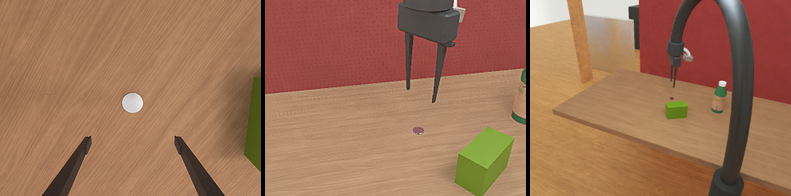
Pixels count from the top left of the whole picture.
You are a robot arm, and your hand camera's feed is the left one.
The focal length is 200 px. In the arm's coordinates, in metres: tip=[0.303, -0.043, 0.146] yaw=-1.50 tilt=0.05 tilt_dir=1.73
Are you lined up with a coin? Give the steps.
Coin: pixel (132, 102)
Going straight down, the gripper lands at: (136, 105)
Gap right in the picture: about -0.004 m
Gap up in the picture: about 0.003 m
Picture right, in the arm's axes = (cos(yaw), sin(yaw)) = (cos(-1.50), sin(-1.50)) = (0.071, -0.997)
Picture up, in the arm's axes = (-sin(yaw), cos(yaw)) = (0.997, 0.071)
Move = gap right * picture right + gap up * picture up = -0.004 * (0.071, -0.997) + 0.003 * (0.997, 0.071) = (0.003, 0.004) m
Goal = tip + move = (0.303, -0.043) + (0.003, 0.004) = (0.306, -0.039) m
Length of the move = sqrt(0.003^2 + 0.004^2) = 0.005 m
Lined up (within 0.02 m)? 0.005 < 0.02, so yes
